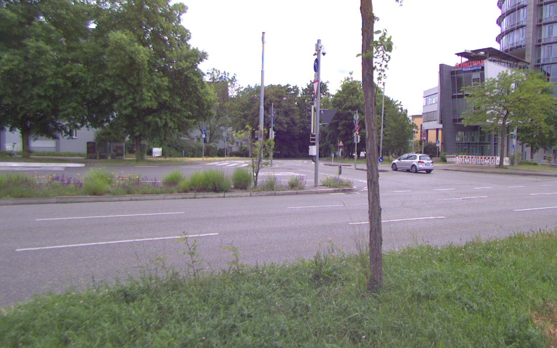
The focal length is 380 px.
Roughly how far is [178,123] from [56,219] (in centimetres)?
2336

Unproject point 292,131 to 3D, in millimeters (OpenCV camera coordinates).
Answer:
(2614, -7472, 68273)

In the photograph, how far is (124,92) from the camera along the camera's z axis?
26.3m

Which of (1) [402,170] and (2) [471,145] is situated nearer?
(1) [402,170]

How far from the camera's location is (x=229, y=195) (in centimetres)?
1360

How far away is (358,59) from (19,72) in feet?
91.0

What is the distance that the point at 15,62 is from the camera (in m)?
24.1

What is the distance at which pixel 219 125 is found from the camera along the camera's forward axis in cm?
7129

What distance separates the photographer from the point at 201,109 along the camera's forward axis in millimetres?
31209

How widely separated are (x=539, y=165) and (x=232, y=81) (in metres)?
48.4

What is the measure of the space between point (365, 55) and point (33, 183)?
12.0m

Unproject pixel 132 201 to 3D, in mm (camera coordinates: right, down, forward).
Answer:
(-4541, 819, 12106)

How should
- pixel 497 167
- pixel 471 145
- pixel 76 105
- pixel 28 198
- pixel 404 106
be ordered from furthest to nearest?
pixel 471 145 → pixel 404 106 → pixel 497 167 → pixel 76 105 → pixel 28 198

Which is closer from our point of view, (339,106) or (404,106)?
(404,106)

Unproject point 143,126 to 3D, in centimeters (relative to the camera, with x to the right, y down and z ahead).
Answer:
(-990, -338, 2830)

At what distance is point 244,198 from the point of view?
13.3 meters

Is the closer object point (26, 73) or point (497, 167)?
point (26, 73)

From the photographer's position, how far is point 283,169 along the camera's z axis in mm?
27785

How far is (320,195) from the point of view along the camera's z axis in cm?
1405

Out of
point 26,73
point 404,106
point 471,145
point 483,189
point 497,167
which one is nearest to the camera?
point 483,189

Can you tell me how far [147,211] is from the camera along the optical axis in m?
10.0

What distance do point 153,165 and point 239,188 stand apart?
13716 millimetres

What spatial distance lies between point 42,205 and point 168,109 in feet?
62.7
